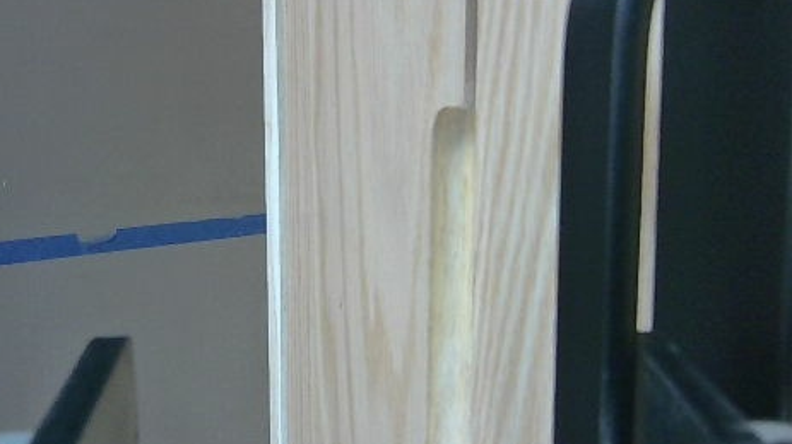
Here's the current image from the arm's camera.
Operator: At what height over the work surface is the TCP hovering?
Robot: About 19.7 centimeters.
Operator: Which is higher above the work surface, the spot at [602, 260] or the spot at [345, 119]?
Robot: The spot at [602, 260].
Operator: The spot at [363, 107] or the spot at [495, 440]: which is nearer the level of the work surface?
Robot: The spot at [363, 107].
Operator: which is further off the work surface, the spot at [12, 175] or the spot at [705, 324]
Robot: The spot at [705, 324].
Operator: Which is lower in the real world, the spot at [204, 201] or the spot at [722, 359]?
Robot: The spot at [204, 201].
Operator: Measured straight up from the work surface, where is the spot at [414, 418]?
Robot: About 12.9 centimeters.
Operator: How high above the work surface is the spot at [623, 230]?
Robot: About 23.7 centimeters.
